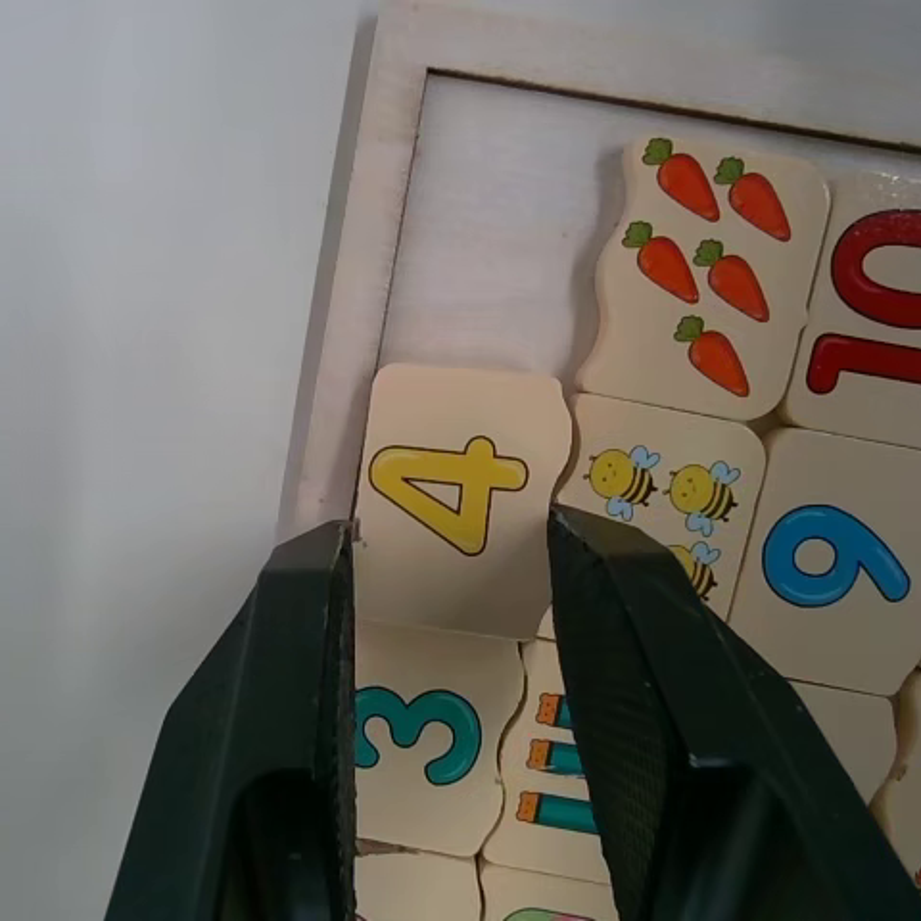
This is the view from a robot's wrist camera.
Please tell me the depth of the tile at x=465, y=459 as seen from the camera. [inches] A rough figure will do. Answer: 4
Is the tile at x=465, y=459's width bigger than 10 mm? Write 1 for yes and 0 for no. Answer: 1
